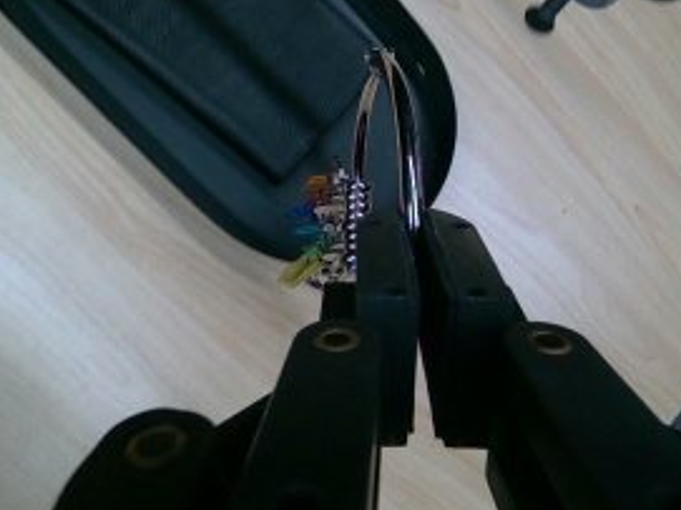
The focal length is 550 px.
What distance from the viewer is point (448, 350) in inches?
3.13

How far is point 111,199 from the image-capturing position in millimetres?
297

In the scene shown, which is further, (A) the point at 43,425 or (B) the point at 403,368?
(A) the point at 43,425

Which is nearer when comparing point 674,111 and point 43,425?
point 43,425

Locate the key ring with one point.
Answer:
(403, 134)

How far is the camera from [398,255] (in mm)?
93

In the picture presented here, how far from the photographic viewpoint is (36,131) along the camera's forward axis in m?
0.290

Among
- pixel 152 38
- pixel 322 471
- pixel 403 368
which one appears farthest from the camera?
pixel 152 38

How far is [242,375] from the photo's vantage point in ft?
1.022

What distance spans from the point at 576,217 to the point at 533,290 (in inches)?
2.19

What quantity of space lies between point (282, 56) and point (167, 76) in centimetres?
6.4

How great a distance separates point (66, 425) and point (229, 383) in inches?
3.39

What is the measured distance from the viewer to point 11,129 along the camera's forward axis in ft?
0.946

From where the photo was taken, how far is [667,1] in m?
0.352

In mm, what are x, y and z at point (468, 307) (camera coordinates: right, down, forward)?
(18, 8, 78)

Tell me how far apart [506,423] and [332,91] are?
0.876 ft

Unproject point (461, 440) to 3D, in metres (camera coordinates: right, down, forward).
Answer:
(0.018, 0.028, 0.083)

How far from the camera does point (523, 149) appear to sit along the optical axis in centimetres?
33.7
